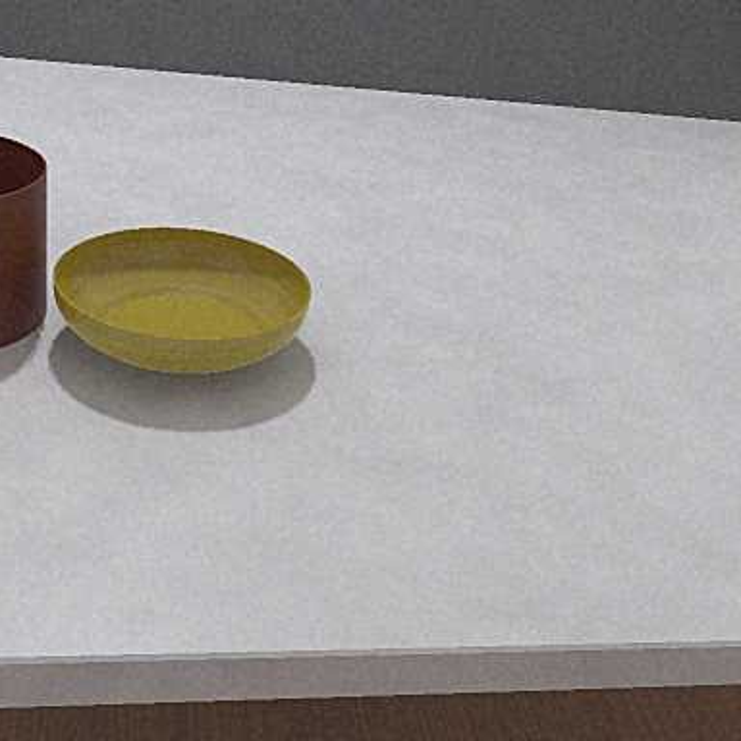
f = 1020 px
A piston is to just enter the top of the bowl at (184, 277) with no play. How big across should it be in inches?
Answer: 6 inches
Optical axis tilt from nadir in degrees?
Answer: 61°
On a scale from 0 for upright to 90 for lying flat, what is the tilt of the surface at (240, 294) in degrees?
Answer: 57°
